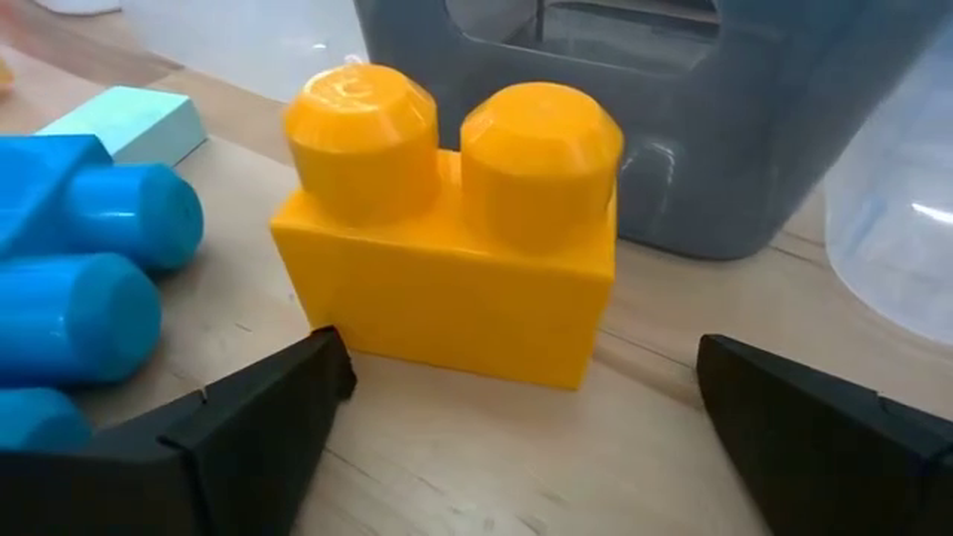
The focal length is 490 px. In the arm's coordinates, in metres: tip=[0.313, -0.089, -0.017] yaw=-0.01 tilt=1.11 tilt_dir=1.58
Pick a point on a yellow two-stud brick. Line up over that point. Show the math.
Yellow two-stud brick: at (445, 244)
Going straight down, the gripper lands at: (523, 352)
Error right in the picture ≈ -0.014 m
Error up in the picture ≈ -0.001 m
Picture right, in the arm's axes = (cos(yaw), sin(yaw)) = (cos(-0.01), sin(-0.01)) = (1.000, -0.010)
Picture up, in the arm's axes = (-sin(yaw), cos(yaw)) = (0.010, 1.000)
Move = error right · picture right + error up · picture up = -0.014 · (1.000, -0.010) + (-0.001) · (0.010, 1.000) = (-0.014, -0.001) m
New position = tip + move = (0.313, -0.089) + (-0.014, -0.001) = (0.299, -0.090) m
Distance to move = √((-0.014)² + (-0.001)²) = 0.014 m
Already lined up (within 0.02 m)? 0.014 < 0.02, so yes
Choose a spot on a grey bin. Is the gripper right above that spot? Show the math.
Grey bin: at (700, 103)
Going straight down, the gripper lands at: (523, 352)
Error right in the picture ≈ 0.039 m
Error up in the picture ≈ 0.034 m
Picture right, in the arm's axes = (cos(yaw), sin(yaw)) = (cos(-0.01), sin(-0.01)) = (1.000, -0.010)
Picture up, in the arm's axes = (-sin(yaw), cos(yaw)) = (0.010, 1.000)
Move = error right · picture right + error up · picture up = 0.039 · (1.000, -0.010) + 0.034 · (0.010, 1.000) = (0.039, 0.034) m
New position = tip + move = (0.313, -0.089) + (0.039, 0.034) = (0.352, -0.055) m
Distance to move = √(0.039² + 0.034²) = 0.052 m
Lined up (within 0.02 m)? 0.052 ≥ 0.02, so no
